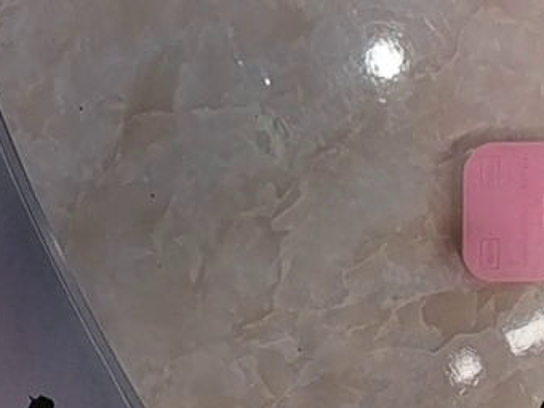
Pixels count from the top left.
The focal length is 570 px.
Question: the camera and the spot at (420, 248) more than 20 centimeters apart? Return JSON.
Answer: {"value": true}

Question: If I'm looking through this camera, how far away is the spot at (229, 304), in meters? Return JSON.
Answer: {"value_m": 0.301}

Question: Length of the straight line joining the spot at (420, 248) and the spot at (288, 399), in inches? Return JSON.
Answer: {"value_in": 4.3}

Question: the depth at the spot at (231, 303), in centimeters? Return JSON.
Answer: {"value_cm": 30.0}

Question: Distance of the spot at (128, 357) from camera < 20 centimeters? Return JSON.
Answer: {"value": false}

